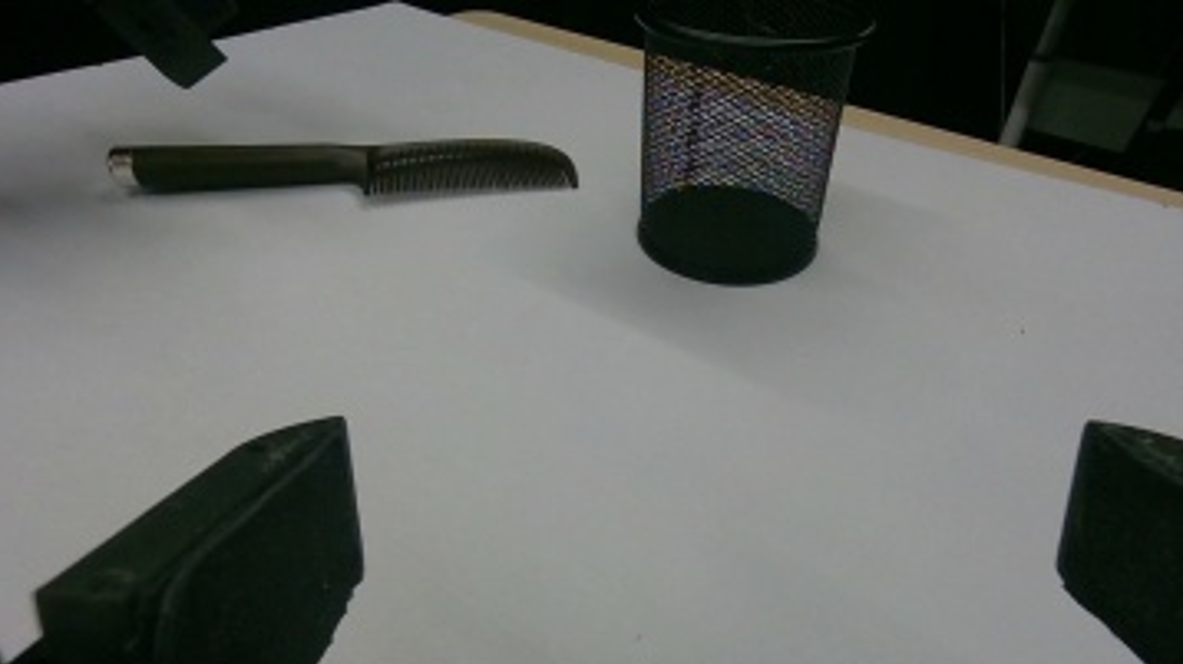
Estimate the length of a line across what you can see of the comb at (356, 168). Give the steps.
Actual span: about 21.8 cm
Edge pixels: (110, 173), (569, 164)
Apparent span = sqrt((569 - 110)^2 + (173 - 164)^2) = 459 px
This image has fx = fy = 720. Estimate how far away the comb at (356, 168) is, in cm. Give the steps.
Distance from the camera = focal length * actual span / apparent span = 720 * 21.8 / 459 = 34.2 cm
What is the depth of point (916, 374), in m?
0.265
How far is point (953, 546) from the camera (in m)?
0.208
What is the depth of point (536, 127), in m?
0.426
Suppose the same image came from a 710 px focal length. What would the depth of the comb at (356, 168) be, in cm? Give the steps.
Distance from the camera = focal length * actual span / apparent span = 710 * 21.8 / 459 = 33.7 cm
